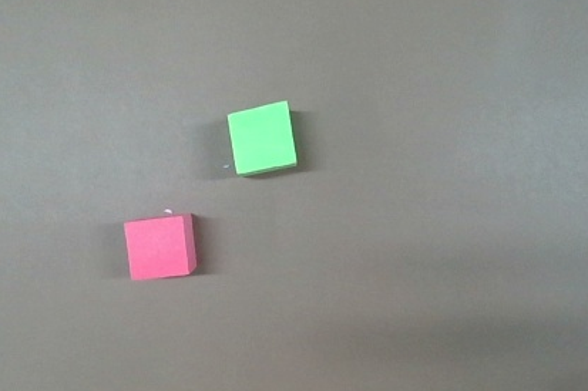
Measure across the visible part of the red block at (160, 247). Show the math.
True size ≈ 5.9 cm
Opposite edges: (158, 218), (163, 276)
Size in the image = √((163 - 158)² + (276 - 218)²) = 58 px
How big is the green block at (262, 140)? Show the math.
True size ≈ 6.3 cm
Opposite edges: (257, 107), (267, 171)
Size in the image = √((267 - 257)² + (171 - 107)²) = 65 px
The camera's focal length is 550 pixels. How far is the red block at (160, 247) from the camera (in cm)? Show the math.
Distance = focal length · true size / size in the image = 550 · 5.9 / 58 = 55.9 cm
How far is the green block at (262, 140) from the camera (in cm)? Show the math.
Distance = focal length · true size / size in the image = 550 · 6.3 / 65 = 53.3 cm
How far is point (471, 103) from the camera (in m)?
0.579
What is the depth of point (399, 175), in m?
0.591
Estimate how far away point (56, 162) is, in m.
0.607
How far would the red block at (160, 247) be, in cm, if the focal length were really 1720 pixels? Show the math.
Distance = focal length · true size / size in the image = 1720 · 5.9 / 58 = 175.0 cm
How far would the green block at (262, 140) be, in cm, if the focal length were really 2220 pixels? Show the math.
Distance = focal length · true size / size in the image = 2220 · 6.3 / 65 = 215.2 cm
